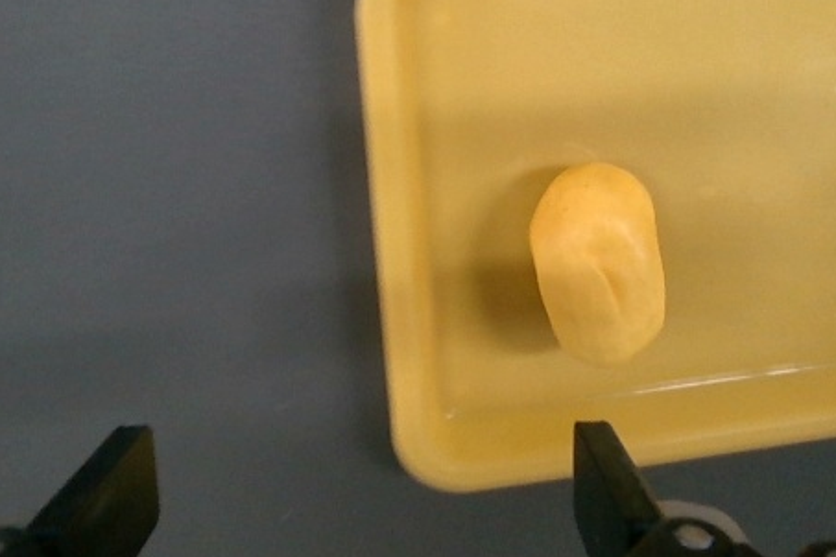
**Versus the potato, is the tray at (781, 61) further right or further left in the image? Return JSON.**
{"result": "right"}

**With the gripper camera view in mind, would the potato be narrower than 100 mm? Return JSON.**
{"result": true}

**If the robot picked up the potato, which way would it have to carry it in the image to reach the tray at (781, 61), down or up? Return JSON.**
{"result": "up"}

